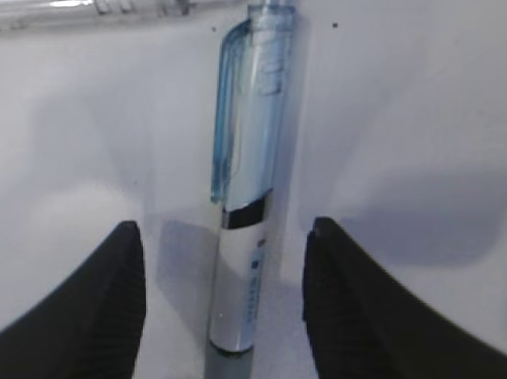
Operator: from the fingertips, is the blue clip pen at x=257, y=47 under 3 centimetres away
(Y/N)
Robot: N
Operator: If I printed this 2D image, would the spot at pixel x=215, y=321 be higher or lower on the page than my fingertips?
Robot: lower
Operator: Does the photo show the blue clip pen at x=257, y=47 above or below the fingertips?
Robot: above
